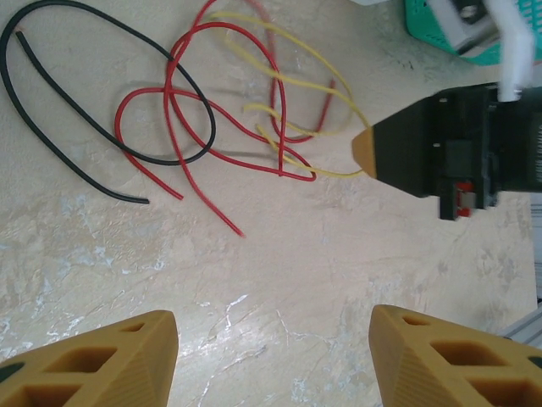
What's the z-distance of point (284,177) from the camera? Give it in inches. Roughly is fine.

Roughly 11 in from the viewpoint.

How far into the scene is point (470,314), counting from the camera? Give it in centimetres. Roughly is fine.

Approximately 46 cm.

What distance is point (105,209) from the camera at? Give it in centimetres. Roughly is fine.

Somewhere near 20 cm.

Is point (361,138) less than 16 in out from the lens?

yep

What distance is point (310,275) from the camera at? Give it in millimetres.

About 293 mm from the camera.

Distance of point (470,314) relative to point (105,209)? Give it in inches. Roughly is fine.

Looks like 19 in.

